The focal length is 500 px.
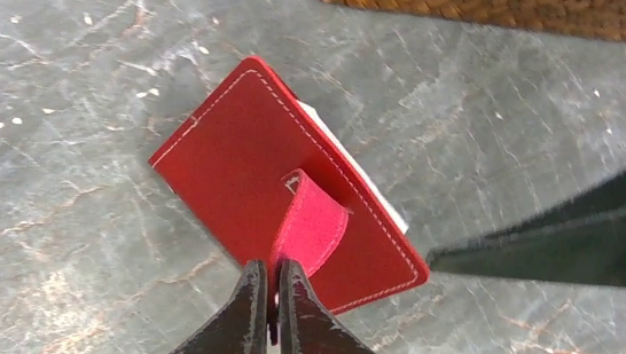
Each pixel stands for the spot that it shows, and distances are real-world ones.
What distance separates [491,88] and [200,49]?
0.531 ft

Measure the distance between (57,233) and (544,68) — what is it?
0.907ft

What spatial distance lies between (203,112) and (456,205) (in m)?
0.153

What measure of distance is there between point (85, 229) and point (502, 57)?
240 millimetres

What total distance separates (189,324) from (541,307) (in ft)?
0.646

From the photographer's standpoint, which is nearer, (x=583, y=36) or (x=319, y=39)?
(x=319, y=39)

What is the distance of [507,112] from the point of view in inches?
11.40

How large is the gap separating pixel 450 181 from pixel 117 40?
0.182m

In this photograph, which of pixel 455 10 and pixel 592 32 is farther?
pixel 592 32

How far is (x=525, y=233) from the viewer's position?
176 millimetres

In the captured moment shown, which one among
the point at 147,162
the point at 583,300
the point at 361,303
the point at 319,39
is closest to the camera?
the point at 361,303

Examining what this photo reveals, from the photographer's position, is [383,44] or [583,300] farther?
[583,300]

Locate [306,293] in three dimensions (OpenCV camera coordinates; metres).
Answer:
(-0.002, 0.027, 0.112)

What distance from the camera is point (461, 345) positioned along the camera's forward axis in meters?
0.266

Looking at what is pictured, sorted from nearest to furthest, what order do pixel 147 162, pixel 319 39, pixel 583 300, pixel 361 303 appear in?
pixel 361 303, pixel 147 162, pixel 319 39, pixel 583 300

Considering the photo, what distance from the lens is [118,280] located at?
216 mm

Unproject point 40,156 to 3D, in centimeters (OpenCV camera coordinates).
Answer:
(-12.0, -0.9, 21.1)

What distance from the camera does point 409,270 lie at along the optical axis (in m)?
0.184

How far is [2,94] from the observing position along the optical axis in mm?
209

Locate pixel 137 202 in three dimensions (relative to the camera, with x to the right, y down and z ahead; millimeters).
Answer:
(-81, 12, 222)

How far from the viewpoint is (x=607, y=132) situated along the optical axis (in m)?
0.311

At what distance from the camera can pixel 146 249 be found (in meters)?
0.221

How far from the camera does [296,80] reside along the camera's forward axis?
25.2 centimetres
